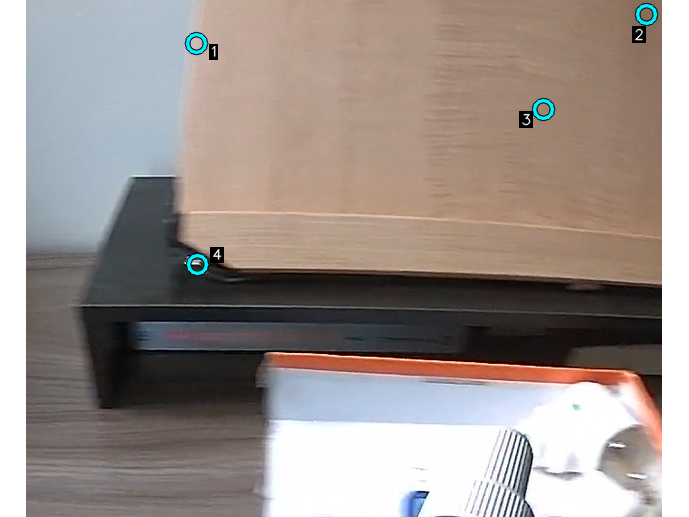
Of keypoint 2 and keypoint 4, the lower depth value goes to keypoint 4.
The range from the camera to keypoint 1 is 415mm.
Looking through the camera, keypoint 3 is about 444mm away.
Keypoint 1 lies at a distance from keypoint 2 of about 331mm.
